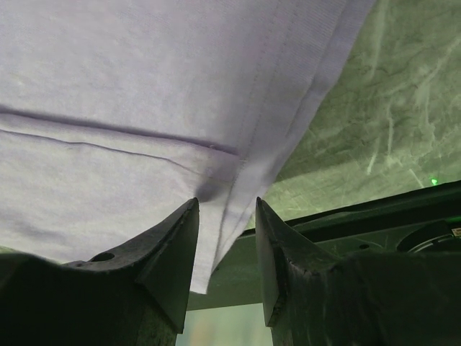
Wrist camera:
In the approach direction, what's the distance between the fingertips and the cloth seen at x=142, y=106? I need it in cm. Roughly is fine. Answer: Approximately 2 cm.
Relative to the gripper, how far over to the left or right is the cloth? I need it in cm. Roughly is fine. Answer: 4 cm to the left.
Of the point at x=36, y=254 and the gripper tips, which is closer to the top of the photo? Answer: The gripper tips.
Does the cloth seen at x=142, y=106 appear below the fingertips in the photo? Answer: No.
